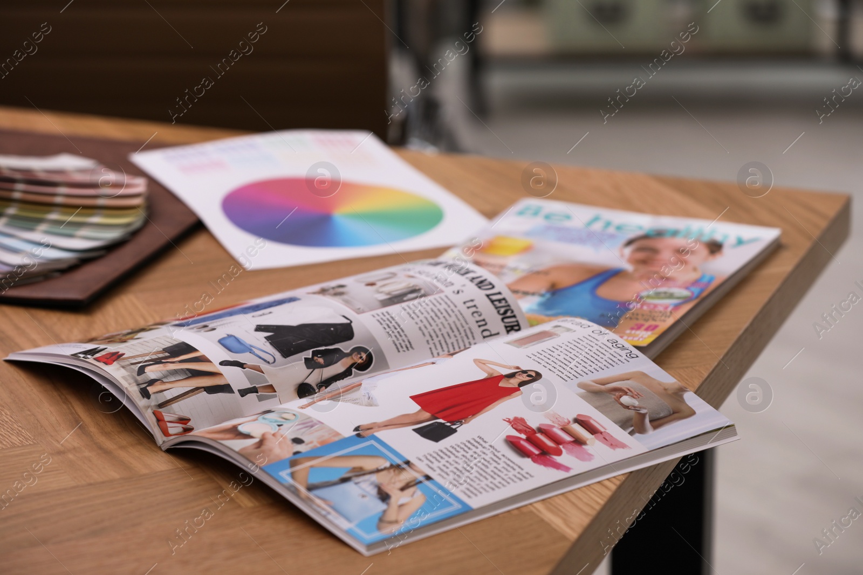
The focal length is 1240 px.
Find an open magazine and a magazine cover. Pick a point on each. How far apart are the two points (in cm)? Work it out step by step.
Open magazine: at (401, 399), depth ≈ 60.5 cm
Magazine cover: at (611, 264), depth ≈ 80.4 cm
Difference in the image plane ≈ 14.8 cm
Depth difference = 80.4 - 60.5 = 19.9 cm
Distance = sqrt(difference in the image plane^2 + depth difference^2) = sqrt(14.8^2 + 19.9^2) = 24.8 cm
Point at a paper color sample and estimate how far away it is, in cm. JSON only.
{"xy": [310, 195], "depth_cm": 93.6}
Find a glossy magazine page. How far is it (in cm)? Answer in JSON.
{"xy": [468, 431], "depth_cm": 58.4}
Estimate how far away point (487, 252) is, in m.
0.834
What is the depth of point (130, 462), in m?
0.587
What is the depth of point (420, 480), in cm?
55.4
